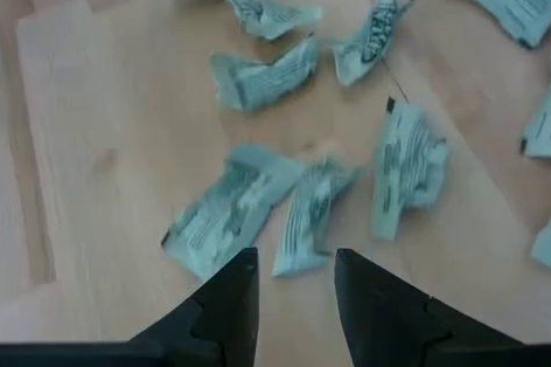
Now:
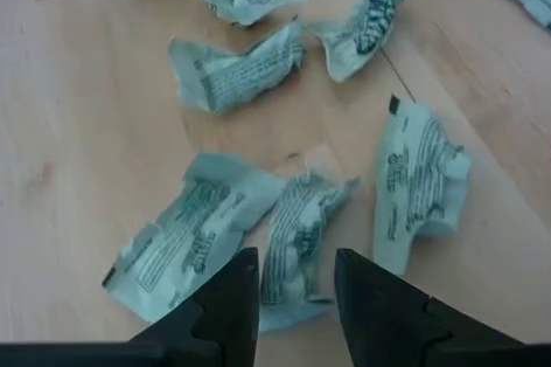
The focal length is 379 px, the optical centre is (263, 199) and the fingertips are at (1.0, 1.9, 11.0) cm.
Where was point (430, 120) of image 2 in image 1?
[418, 118]
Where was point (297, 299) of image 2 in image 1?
[306, 251]
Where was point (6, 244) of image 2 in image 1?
[81, 214]
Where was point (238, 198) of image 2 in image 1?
[266, 179]
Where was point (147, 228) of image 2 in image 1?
[195, 201]
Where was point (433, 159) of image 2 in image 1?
[419, 149]
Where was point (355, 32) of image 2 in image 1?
[360, 44]
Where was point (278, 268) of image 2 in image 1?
[297, 231]
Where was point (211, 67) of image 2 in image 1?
[243, 74]
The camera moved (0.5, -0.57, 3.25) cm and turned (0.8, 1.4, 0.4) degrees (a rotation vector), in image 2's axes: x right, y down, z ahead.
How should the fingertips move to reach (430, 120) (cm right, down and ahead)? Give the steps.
Same point in image 1: (418, 118)
Lens distortion: small
With the camera's turn undone = (418, 118) rotated by (-0.8, -1.4, -0.4) degrees = (406, 123)
Disparity in x = 406 - 430 = -24 px
Pixels from centre = 406 - 263 = 143 px
Depth = (focal length · move right - pixels from centre · move ahead) / disparity = (379 · 0.5 - 143 · 3.25) / (-24) = (189.5 - 464.75) / (-24) = -275.25 / (-24) = 11.5 cm
Right of the camera = (x - centre x) · depth / focal length = (430 - 263) · 11.5 / 379 = 5.1 cm
Down from the camera = (y - centre y) · depth / focal length = (120 - 199) · 11.5 / 379 = -2.4 cm
From the fingertips = (right, down, depth) - fingertips = (5.1, -2.4, 11.5) - (1.0, 1.9, 11.0) = (4.1, -4.3, 0.5) cm
If I closed now, would that point be between the fingertips? no
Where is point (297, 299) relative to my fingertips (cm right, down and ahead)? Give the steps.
Same point in image 1: (306, 251)
Lens distortion: small
With the camera's turn undone = (306, 251) rotated by (-0.8, -1.4, -0.4) degrees = (297, 256)
Disparity in y = 256 - 299 = -43 px
Pixels from centre = 256 - 199 = 57 px
Depth = (focal length · move down - pixels from centre · move ahead) / disparity = (379 · (-0.57) - 57 · 3.25) / (-43) = (-216.03 - 185.25) / (-43) = -401.28 / (-43) = 9.3 cm
Right of the camera = (x - centre x) · depth / focal length = (297 - 263) · 9.3 / 379 = 0.8 cm
Down from the camera = (y - centre y) · depth / focal length = (299 - 199) · 9.3 / 379 = 2.5 cm
From the fingertips = (right, down, depth) - fingertips = (0.8, 2.5, 9.3) - (1.0, 1.9, 11.0) = (-0.2, 0.6, -1.7) cm
If I closed now, would that point be between the fingertips? yes
